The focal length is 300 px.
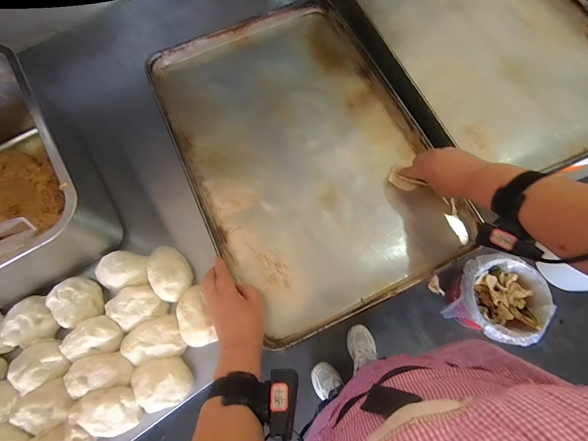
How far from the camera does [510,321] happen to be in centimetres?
101.2

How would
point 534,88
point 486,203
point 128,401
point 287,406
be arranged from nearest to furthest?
point 287,406
point 486,203
point 128,401
point 534,88

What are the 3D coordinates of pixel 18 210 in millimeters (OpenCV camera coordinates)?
(-428, -16, 479)

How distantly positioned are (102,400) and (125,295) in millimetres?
139

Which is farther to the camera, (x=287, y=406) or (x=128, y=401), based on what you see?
(x=128, y=401)

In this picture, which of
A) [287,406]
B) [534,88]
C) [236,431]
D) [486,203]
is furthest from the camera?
[534,88]

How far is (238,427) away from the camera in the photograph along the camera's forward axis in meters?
0.313

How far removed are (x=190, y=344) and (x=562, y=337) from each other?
57.51 inches

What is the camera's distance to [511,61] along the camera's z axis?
21.10 inches

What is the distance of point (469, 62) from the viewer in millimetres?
540

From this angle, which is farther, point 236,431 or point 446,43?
point 446,43

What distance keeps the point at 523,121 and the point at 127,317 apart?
725mm

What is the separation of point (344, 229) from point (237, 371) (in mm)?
268

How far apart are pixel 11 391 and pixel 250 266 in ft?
1.228

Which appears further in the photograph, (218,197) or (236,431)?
(218,197)

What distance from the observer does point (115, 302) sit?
46.0 cm

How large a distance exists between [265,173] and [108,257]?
0.938 feet

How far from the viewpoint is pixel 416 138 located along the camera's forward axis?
1.719 feet

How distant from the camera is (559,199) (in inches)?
12.11

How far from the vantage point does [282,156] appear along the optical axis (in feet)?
1.812

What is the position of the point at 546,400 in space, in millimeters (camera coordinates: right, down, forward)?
(173, 123, 196)

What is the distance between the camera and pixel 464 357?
569mm

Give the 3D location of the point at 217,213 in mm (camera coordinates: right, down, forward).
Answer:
(-130, -12, 515)
